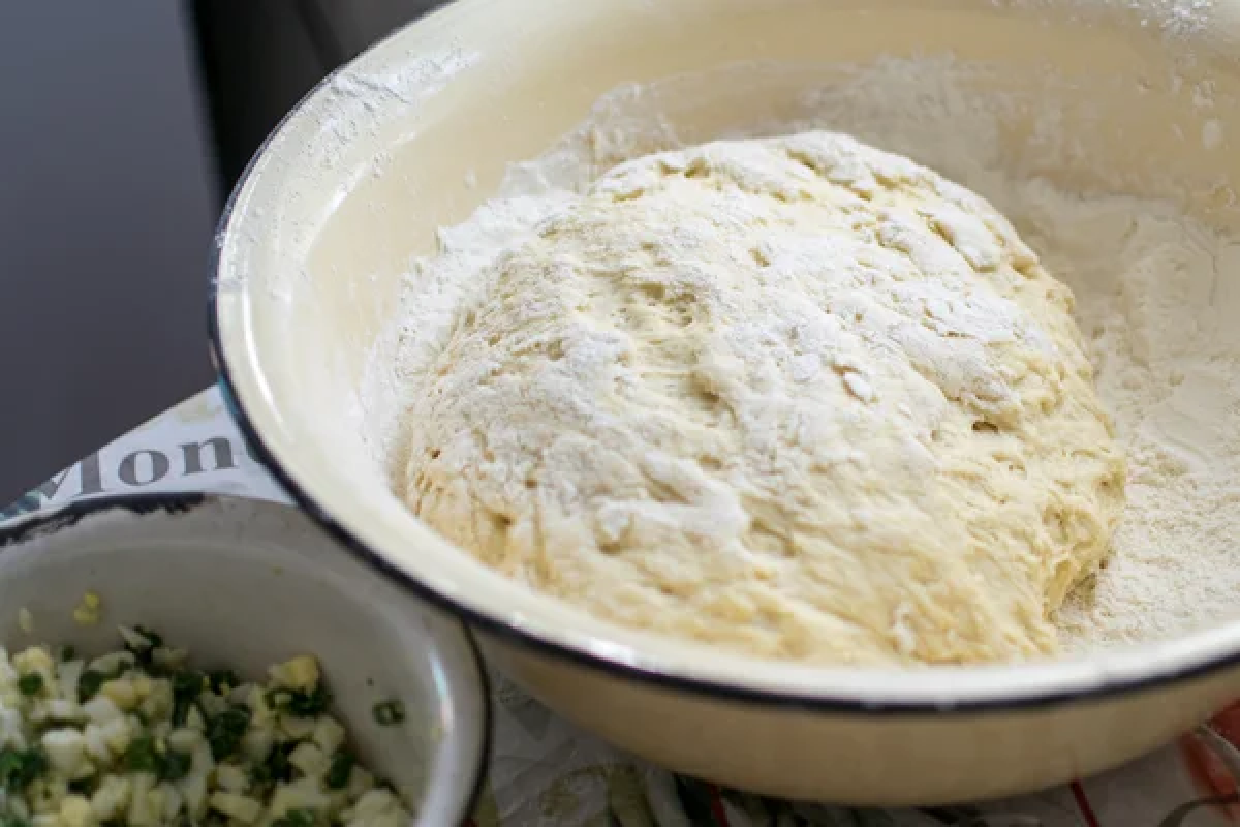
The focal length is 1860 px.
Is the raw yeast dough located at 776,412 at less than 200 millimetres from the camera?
nope
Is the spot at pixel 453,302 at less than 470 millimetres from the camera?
nope
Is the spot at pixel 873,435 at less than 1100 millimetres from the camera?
yep
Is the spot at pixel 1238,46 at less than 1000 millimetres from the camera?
yep
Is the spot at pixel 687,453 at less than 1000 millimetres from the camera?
yep
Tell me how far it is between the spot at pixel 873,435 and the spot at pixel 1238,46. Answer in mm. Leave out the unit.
228
